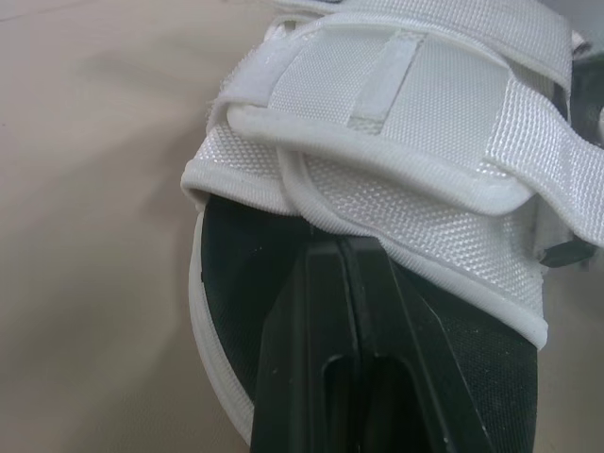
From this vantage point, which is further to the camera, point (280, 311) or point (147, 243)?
point (147, 243)

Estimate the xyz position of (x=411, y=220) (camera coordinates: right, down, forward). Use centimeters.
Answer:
(2.4, -0.1, 8.2)

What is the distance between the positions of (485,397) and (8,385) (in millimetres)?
107

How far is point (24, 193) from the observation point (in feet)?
0.374

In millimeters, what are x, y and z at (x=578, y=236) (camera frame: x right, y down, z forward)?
(66, 3, 89)

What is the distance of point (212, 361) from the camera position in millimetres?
88

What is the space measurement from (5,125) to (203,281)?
0.342ft

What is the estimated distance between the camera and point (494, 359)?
0.087m

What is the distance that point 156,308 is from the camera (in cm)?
9.8

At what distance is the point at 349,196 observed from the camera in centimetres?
8.2

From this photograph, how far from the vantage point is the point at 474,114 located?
85 millimetres

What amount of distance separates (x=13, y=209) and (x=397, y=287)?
0.114m

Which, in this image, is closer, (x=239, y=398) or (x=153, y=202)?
(x=239, y=398)

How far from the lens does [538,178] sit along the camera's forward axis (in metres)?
0.084

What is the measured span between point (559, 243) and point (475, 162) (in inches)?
1.36

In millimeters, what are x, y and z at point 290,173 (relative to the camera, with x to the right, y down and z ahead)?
(-3, -12, 85)

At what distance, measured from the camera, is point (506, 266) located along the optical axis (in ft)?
0.300

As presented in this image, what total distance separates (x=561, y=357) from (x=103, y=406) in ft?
0.387

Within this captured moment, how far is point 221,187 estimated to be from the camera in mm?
91

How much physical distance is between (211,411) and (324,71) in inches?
3.13

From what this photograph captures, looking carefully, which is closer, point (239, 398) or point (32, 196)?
point (239, 398)
